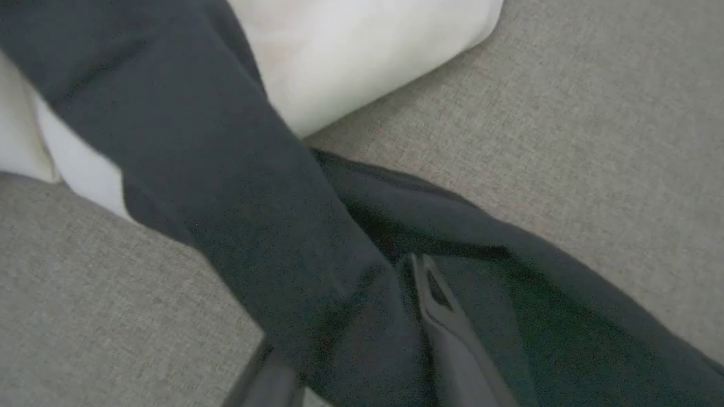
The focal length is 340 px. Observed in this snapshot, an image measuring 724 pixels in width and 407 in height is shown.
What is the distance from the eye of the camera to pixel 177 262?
0.118 meters

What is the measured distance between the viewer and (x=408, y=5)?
12.3cm

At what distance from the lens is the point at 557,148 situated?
144 mm

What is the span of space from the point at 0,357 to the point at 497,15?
0.233 m

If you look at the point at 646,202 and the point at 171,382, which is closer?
the point at 171,382

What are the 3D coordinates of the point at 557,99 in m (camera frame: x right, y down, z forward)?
(0.088, -0.047, 0.150)

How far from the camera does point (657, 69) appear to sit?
158mm

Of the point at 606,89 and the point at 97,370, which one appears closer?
the point at 97,370

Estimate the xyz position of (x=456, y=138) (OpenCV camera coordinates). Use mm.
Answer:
(39, -27, 138)

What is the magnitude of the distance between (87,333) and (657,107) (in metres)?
0.256

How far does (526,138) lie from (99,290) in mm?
174

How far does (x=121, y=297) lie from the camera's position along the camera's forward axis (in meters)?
0.116

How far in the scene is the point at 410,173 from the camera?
0.132 metres

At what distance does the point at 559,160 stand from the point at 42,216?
203 millimetres

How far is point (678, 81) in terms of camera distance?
0.519 feet

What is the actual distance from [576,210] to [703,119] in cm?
9.0

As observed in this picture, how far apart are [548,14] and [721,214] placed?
0.124 meters

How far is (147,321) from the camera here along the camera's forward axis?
11.5 cm

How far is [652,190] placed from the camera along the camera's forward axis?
0.475 ft

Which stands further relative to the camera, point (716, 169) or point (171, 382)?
point (716, 169)

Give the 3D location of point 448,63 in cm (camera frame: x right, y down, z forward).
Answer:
(3.7, -6.0, 14.6)
